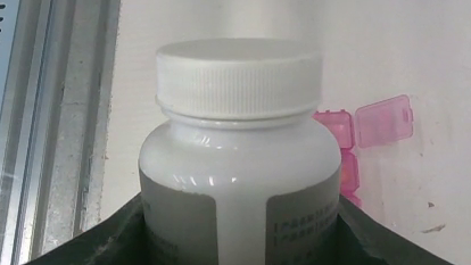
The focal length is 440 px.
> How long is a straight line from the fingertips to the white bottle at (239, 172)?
Roughly 6.0 cm.
